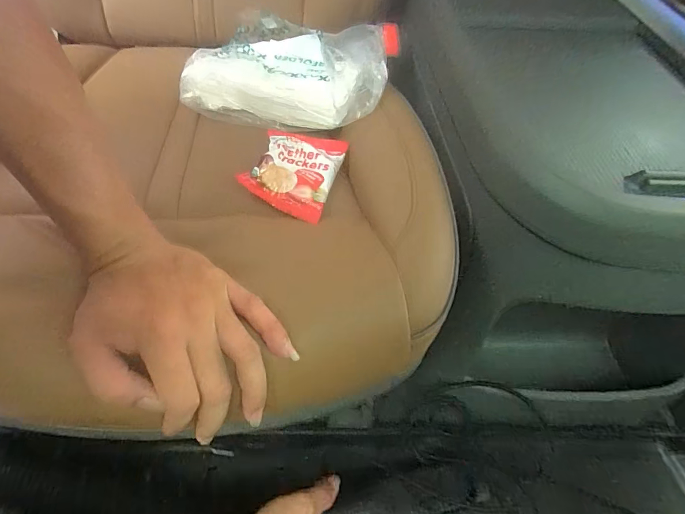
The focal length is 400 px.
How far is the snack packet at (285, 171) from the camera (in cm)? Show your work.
Opposite edges: (236, 175), (323, 210)
Actual size ≈ 8.5 cm
Size in the image = √((323 - 236)² + (210 - 175)²) = 94 px
Depth = focal length × actual size / size in the image = 400 × 8.5 / 94 = 36.2 cm
